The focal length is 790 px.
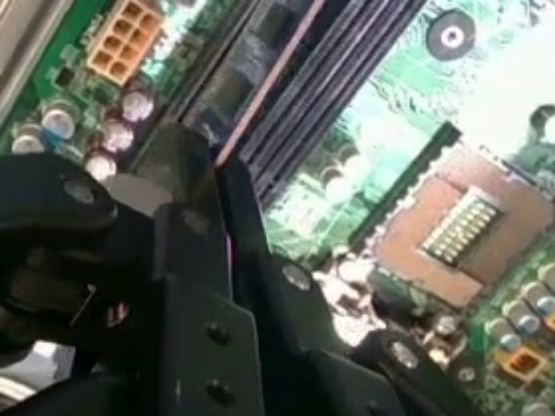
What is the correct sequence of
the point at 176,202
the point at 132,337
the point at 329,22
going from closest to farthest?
the point at 132,337 → the point at 176,202 → the point at 329,22

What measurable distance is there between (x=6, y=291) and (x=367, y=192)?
126 mm

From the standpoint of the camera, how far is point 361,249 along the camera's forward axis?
218 mm

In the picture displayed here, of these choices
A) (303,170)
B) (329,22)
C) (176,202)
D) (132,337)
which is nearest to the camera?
(132,337)

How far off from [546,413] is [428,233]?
0.260 ft

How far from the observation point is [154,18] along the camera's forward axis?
6.71 inches

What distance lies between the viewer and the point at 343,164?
20.3 cm

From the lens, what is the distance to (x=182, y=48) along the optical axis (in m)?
0.178

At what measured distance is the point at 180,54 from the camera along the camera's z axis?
179mm

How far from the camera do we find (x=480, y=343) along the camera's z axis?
0.794 ft

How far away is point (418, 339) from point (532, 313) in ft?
0.110

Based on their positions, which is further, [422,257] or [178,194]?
[422,257]

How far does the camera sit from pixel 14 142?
181 millimetres

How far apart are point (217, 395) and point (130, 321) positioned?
0.024 metres

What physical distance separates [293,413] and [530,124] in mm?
137

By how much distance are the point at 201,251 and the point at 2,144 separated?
3.74 inches

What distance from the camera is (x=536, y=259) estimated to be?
23.1 centimetres

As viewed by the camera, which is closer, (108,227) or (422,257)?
(108,227)

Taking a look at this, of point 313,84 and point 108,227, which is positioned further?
point 313,84

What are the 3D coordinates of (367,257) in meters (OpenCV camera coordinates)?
(0.024, 0.014, 0.220)

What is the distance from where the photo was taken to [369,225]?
8.50 inches

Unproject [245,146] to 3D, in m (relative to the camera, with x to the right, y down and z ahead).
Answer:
(-0.008, -0.015, 0.191)

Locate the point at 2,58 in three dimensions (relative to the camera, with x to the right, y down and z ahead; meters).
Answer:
(-0.068, -0.037, 0.188)
